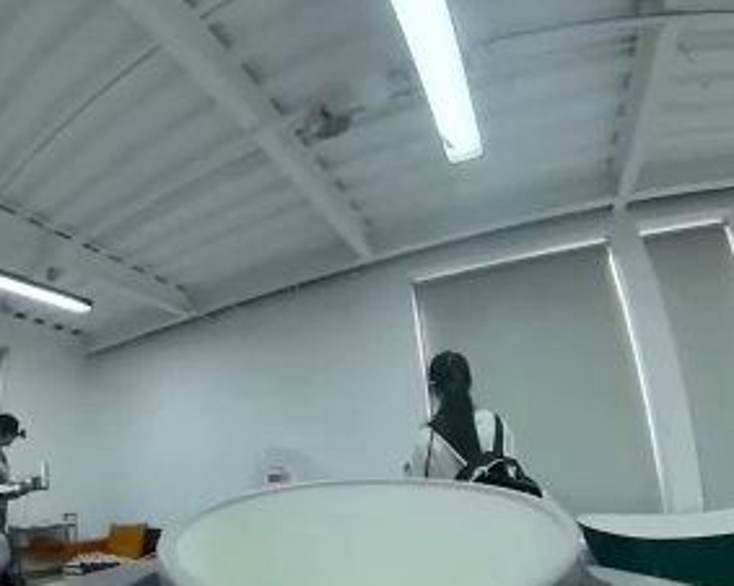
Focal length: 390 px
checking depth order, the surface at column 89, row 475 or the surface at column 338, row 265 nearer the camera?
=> surface at column 338, row 265
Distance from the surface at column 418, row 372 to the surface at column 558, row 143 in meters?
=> 2.83
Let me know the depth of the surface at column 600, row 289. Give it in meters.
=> 4.06
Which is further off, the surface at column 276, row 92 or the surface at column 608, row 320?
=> surface at column 608, row 320
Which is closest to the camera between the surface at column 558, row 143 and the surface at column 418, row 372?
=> surface at column 558, row 143
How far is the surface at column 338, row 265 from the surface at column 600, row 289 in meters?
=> 3.05
